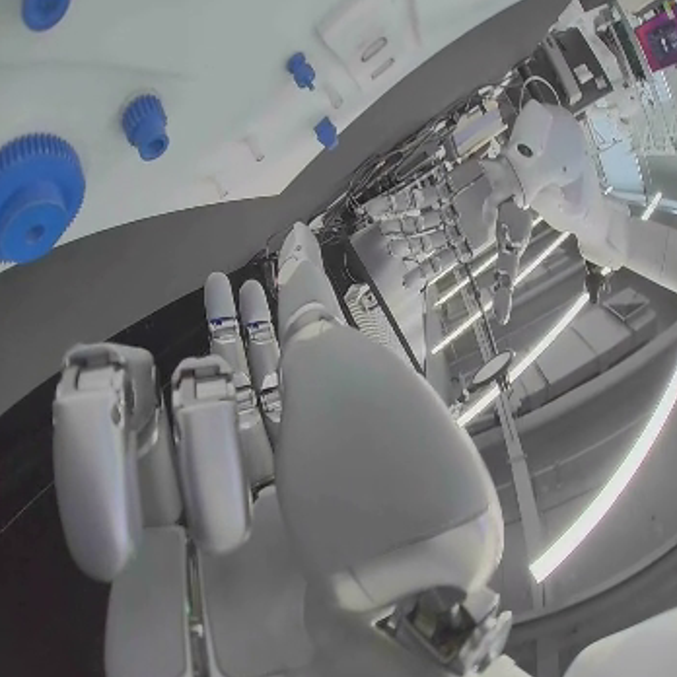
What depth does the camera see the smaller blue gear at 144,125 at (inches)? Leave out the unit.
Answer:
3.4
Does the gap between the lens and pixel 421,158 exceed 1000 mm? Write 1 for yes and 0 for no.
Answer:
0
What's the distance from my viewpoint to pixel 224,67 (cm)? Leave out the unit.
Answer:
10.3
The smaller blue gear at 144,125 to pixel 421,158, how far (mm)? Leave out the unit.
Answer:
683
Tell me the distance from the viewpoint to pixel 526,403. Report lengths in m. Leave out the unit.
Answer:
3.024
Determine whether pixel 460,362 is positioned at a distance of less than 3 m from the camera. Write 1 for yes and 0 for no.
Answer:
0
